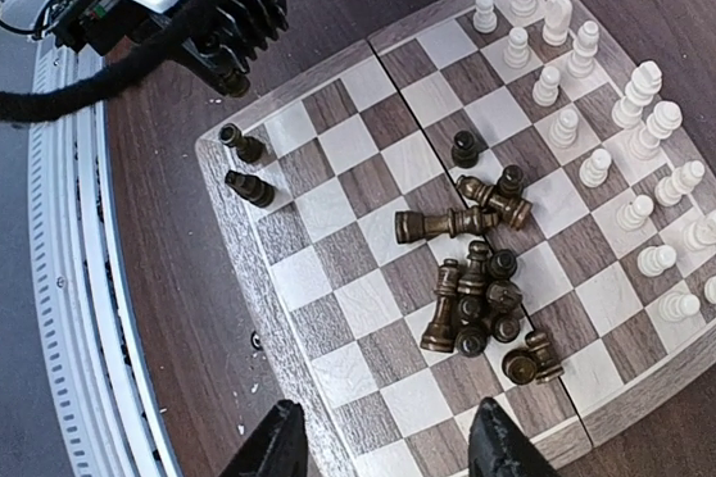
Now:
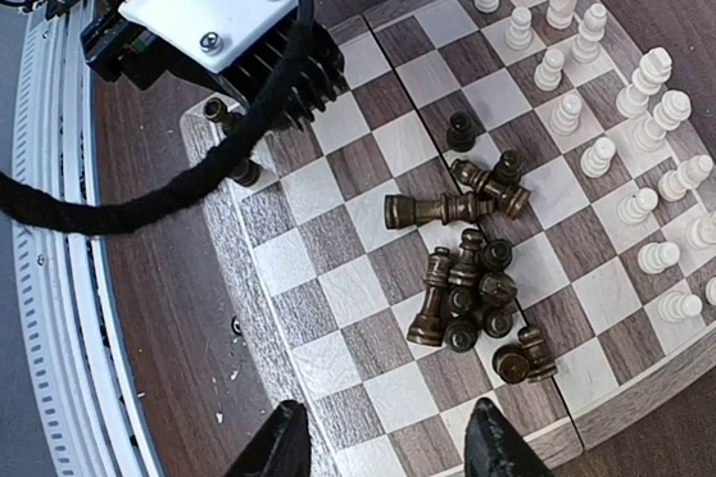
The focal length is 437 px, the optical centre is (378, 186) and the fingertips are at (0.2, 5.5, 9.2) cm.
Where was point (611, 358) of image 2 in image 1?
[615, 358]
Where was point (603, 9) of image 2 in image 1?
[596, 25]
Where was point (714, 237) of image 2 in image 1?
[709, 239]
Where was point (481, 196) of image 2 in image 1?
[486, 210]
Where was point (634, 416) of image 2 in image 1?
[640, 412]
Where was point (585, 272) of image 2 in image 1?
[587, 277]
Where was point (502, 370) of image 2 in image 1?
[511, 373]
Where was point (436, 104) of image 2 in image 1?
[441, 123]
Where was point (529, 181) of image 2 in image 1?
[530, 193]
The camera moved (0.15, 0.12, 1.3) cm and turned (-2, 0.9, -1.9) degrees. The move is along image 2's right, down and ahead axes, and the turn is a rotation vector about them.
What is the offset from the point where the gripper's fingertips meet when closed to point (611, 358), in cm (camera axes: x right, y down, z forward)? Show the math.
Match in image 1: (615, 358)
Lens distortion: too large to triangulate
Depth ≈ 18.6 cm
Right of the camera ≈ 11.7 cm
Down from the camera ≈ 8.6 cm
From the fingertips = (right, down, depth) − fingertips = (11.7, 8.6, 18.6) − (0.2, 5.5, 9.2) = (11.5, 3.1, 9.4) cm
Between the fingers? no
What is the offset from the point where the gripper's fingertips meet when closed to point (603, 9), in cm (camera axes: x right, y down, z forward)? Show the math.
Match in image 1: (596, 25)
Lens distortion: too large to triangulate
Depth ≈ 19.3 cm
Right of the camera ≈ 11.7 cm
Down from the camera ≈ -9.2 cm
From the fingertips = (right, down, depth) − fingertips = (11.7, -9.2, 19.3) − (0.2, 5.5, 9.2) = (11.5, -14.7, 10.1) cm
Between the fingers? no
